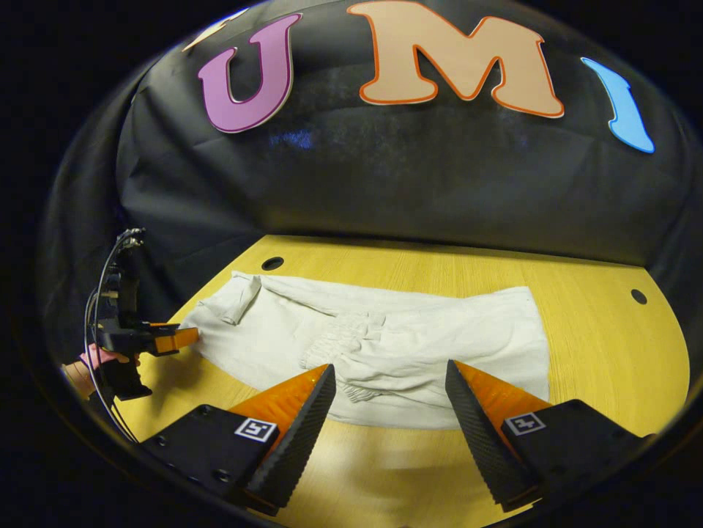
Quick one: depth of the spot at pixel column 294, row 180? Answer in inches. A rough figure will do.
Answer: 19 in.
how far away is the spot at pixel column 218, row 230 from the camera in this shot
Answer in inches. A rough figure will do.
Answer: 26 in.
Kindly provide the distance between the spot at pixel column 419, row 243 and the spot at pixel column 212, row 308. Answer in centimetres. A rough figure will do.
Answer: 51 cm.
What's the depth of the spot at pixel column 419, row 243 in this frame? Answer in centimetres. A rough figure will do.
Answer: 54 cm.
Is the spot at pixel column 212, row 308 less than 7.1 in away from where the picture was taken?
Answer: No.
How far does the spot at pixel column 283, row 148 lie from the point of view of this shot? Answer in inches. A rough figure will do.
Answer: 17 in.
